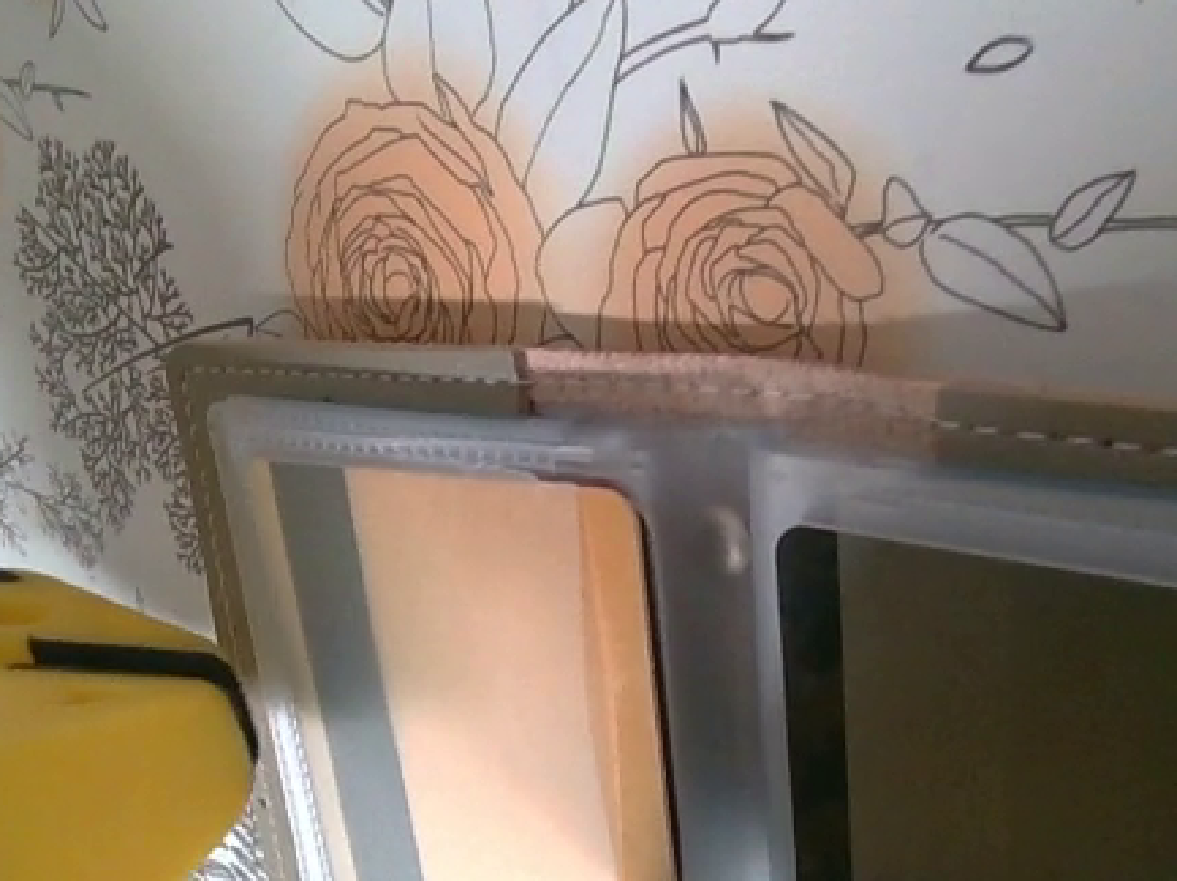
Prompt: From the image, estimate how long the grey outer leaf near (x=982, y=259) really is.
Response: About 0.4 inches.

